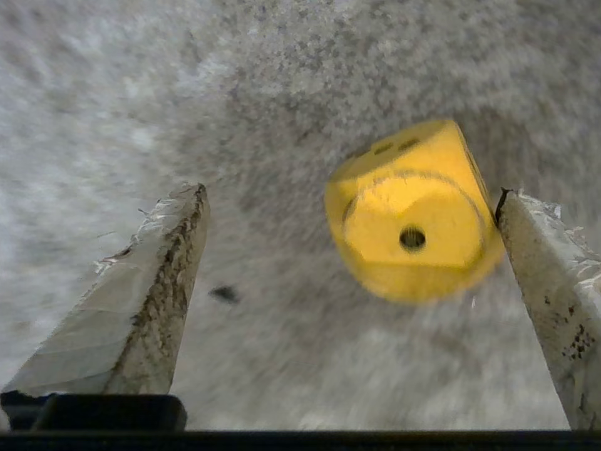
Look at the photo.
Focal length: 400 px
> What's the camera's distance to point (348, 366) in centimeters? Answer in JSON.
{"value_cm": 22.4}
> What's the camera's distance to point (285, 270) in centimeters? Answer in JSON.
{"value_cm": 21.1}
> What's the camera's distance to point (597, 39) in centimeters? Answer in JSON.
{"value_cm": 13.9}
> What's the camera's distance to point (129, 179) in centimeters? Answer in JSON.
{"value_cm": 21.6}
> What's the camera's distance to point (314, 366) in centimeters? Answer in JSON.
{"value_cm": 23.1}
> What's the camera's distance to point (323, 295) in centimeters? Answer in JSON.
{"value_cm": 21.1}
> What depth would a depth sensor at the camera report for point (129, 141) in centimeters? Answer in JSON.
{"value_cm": 20.7}
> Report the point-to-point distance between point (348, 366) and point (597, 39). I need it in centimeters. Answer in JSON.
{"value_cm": 18.7}
